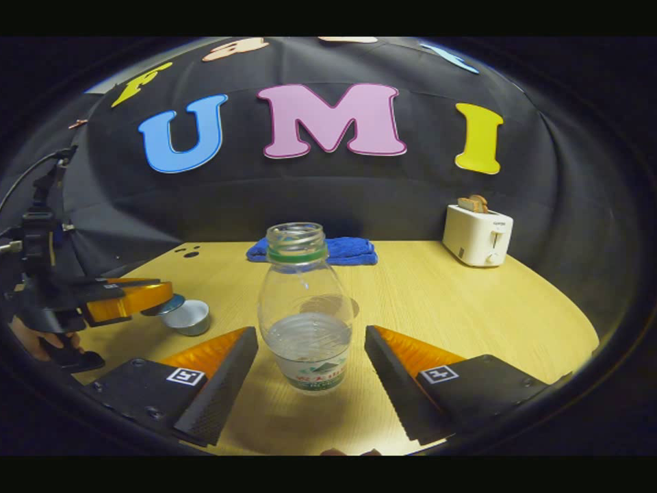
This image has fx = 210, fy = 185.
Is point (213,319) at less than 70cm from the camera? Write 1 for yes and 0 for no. 1
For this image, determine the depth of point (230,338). It's roughly 11.2cm from the lens.
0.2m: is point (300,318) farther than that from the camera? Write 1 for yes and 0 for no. 0
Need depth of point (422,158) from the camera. Around 50.3cm.
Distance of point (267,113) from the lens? The depth is 43.2cm.
